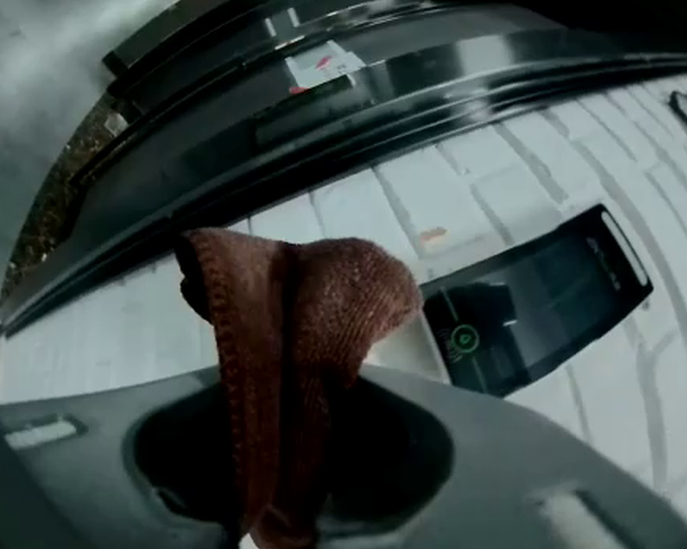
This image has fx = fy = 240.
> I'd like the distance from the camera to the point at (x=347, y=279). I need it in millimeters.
73 mm
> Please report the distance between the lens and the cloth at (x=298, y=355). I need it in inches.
2.8 in
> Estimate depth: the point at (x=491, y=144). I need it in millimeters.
180 mm
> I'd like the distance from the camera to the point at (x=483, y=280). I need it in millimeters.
129 mm
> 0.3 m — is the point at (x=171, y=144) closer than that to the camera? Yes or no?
no
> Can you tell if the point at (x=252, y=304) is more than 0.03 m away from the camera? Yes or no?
yes
